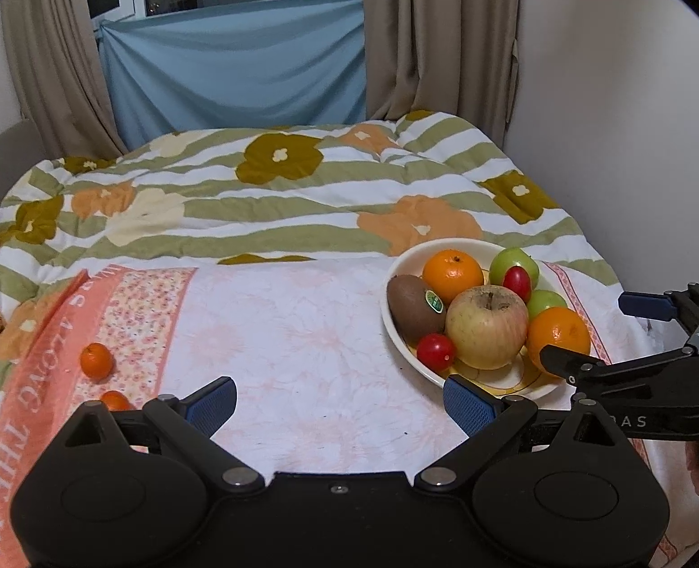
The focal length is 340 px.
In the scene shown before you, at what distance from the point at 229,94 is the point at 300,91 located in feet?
1.01

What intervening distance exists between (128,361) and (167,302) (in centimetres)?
8.4

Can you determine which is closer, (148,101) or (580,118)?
(580,118)

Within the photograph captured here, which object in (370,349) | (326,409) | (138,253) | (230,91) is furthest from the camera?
(230,91)

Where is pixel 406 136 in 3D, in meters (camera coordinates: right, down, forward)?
(0.203, -0.530, 1.112)

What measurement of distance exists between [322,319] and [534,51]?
1343mm

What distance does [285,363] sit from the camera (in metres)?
0.29

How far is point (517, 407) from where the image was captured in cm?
9.3

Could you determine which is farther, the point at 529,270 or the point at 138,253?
the point at 138,253

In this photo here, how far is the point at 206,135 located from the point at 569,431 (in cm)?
123.6

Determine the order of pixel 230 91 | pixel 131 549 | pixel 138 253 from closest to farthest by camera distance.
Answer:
pixel 131 549
pixel 138 253
pixel 230 91

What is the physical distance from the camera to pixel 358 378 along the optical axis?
276mm

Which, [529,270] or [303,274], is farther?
[303,274]

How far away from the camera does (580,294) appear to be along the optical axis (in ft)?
1.15

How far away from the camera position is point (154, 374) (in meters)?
0.27

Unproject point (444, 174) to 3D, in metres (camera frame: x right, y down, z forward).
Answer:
(0.253, -0.291, 0.838)

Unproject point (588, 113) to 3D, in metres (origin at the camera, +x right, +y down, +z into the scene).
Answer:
(0.770, -0.562, 0.771)

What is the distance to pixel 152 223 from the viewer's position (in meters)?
0.74

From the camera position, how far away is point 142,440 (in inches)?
3.05

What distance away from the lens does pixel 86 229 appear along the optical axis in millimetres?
739

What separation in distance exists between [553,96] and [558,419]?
1304 millimetres

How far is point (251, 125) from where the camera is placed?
4.407 feet

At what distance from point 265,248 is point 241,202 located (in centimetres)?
18.6
